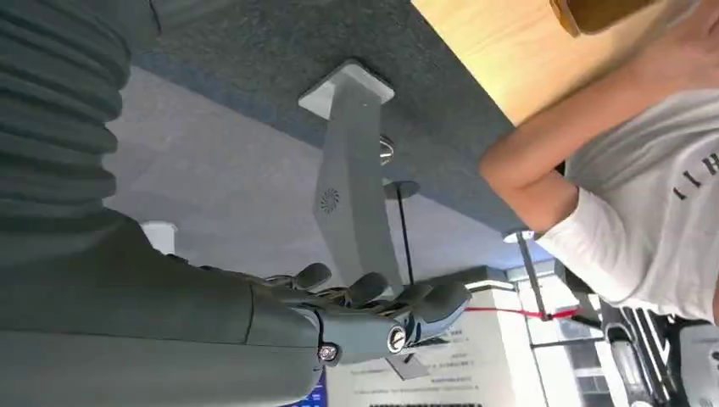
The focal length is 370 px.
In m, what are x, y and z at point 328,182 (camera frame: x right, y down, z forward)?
(-0.115, -0.085, 1.334)

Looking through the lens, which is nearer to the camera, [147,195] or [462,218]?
[147,195]

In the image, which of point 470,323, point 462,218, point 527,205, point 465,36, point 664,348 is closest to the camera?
point 465,36

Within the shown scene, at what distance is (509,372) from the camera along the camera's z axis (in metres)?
4.10

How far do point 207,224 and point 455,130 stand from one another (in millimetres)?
1912

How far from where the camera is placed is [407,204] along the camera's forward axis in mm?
2763

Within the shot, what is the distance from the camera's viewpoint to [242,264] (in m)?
3.83

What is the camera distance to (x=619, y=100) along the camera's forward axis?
44.6 cm

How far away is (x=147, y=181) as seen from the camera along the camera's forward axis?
81.66 inches

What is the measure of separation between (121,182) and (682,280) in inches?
93.66

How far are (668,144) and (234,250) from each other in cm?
329.6

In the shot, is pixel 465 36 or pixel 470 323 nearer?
pixel 465 36

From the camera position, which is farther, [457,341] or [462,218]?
[457,341]

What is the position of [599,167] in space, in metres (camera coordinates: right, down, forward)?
(0.444, -0.072, 0.675)

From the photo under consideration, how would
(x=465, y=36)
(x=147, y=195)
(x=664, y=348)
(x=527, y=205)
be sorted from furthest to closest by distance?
1. (x=147, y=195)
2. (x=664, y=348)
3. (x=527, y=205)
4. (x=465, y=36)

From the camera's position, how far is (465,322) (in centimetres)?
459.9

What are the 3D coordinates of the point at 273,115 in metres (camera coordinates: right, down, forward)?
(-0.389, -0.405, 1.641)

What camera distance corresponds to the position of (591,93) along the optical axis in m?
0.46

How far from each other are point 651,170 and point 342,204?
2.829 feet

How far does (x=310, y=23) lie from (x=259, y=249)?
8.428 feet

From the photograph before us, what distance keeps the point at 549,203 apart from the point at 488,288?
14.319ft

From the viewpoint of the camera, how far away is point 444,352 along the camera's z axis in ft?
15.22

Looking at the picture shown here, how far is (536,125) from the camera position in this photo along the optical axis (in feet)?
1.69
